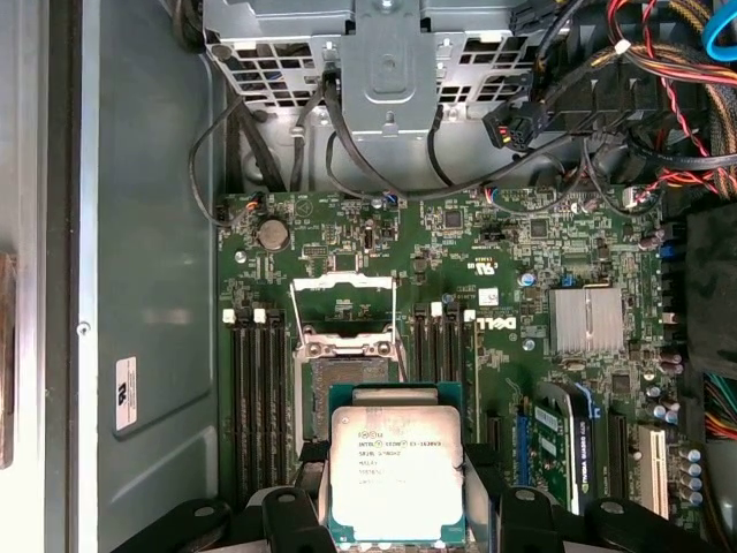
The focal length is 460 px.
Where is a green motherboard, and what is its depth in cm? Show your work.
Location: (479, 302)
Opposite edges: (219, 351), (660, 351)
Size in pixels = 660 - 219 = 441 px
True size ≈ 29.9 cm
Depth = focal length · true size / size in pixels = 460 · 29.9 / 441 = 31.2 cm
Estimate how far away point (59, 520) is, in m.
0.158
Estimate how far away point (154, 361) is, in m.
0.229
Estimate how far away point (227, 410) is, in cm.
30.9
